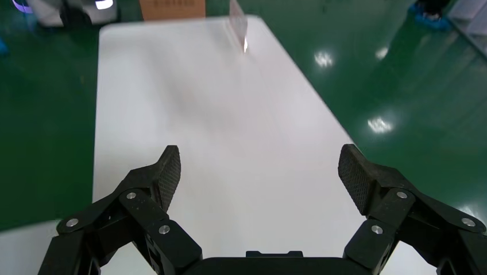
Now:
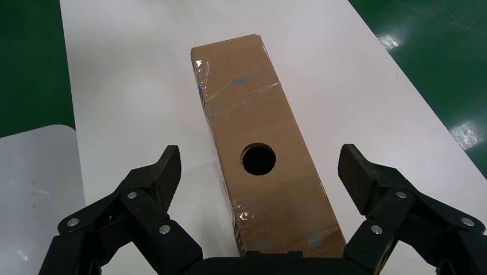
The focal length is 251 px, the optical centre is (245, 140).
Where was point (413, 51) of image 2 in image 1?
hidden
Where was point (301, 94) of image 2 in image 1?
[306, 231]
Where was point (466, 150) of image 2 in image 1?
out of view
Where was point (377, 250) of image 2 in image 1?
on the gripper
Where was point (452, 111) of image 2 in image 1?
hidden
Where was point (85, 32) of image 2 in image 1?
[112, 156]
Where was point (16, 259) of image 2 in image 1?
out of view
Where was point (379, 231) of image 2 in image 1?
on the gripper
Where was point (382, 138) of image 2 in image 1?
out of view
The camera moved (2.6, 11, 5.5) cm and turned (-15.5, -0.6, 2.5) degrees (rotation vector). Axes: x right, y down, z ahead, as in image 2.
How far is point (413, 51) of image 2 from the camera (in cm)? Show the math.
In image 1: hidden, so can't triangulate
Estimated depth: about 45.5 cm
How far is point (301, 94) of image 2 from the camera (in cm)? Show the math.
In image 1: (306, 231)
Lens distortion: small
Corrected for the turn = (306, 231) rotated by (15.5, 0.6, -2.5) degrees = (308, 157)
Disparity in y = 157 - 94 = 63 px
Pixels from centre = 157 - 140 = 17 px
Depth = (focal length * move down - pixels from centre * move ahead) / disparity = (251 * 11 - 17 * 5.5) / 63 = (2761 - 93.5) / 63 = 2667.5 / 63 = 42.3 cm
